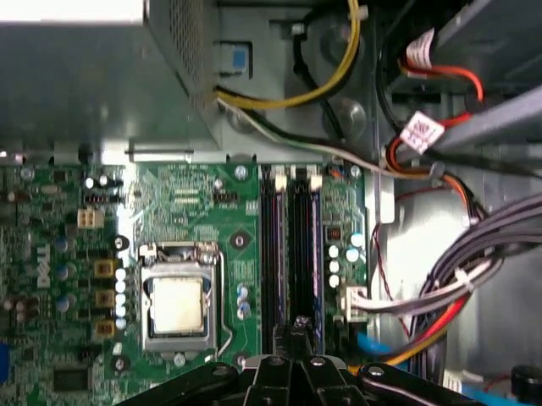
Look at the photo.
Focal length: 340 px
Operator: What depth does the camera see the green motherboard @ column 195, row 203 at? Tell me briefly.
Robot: Close to 211 mm.
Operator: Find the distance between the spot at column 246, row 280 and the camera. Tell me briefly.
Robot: Estimated at 211 mm.
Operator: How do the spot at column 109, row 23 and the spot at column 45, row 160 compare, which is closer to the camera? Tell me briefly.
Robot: The spot at column 109, row 23, it seems.
